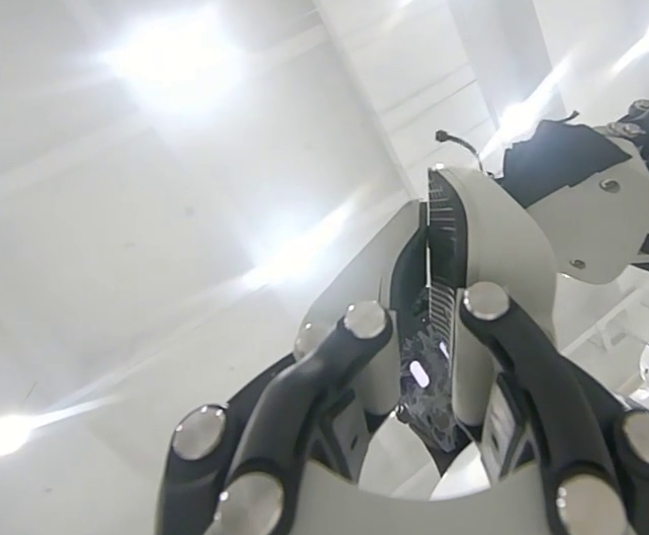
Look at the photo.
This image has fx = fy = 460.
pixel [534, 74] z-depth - 2.48m.
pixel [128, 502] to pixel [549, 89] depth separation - 0.61m.
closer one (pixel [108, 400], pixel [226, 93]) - Pixel [226, 93].
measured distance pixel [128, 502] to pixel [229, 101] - 2.30m.
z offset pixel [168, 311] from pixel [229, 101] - 0.35m.
